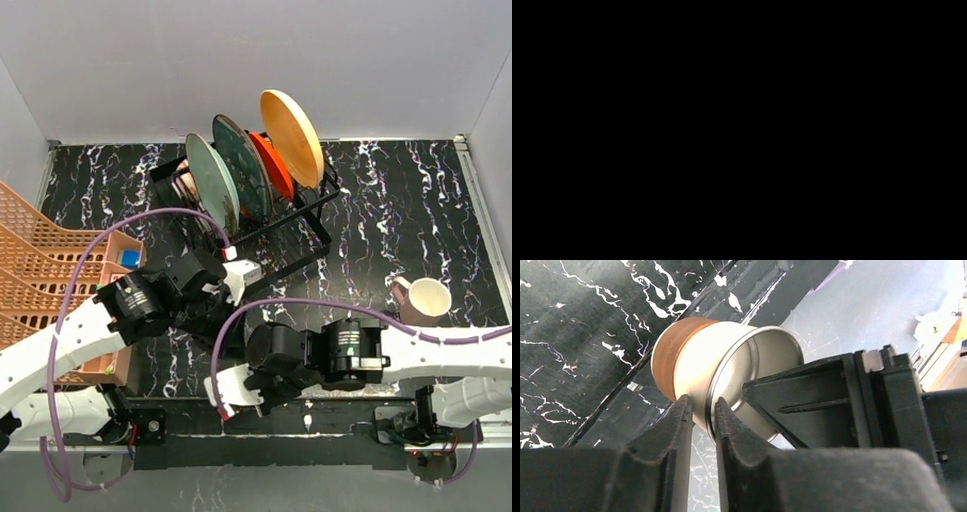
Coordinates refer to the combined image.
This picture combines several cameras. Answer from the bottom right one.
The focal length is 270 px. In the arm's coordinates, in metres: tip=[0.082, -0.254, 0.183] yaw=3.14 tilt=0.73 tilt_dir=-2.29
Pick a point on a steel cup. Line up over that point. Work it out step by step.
Steel cup: at (709, 355)
Spot straight below the gripper: (683, 383)
Error right in the image ~ 0.011 m
Error up in the image ~ 0.021 m
Image right, in the arm's axes = (cos(yaw), sin(yaw)) = (cos(3.14), sin(3.14)) = (-1.000, 0.002)
Image up, in the arm's axes = (-sin(yaw), cos(yaw)) = (-0.002, -1.000)
Move = error right * image right + error up * image up = 0.011 * (-1.000, 0.002) + 0.021 * (-0.002, -1.000) = (-0.011, -0.021) m
Goal = tip + move = (0.082, -0.254) + (-0.011, -0.021) = (0.071, -0.275) m
Length of the move = sqrt((-0.011)**2 + (-0.021)**2) = 0.024 m
Lined up before the move (within 0.02 m)? 0.024 >= 0.02, so no
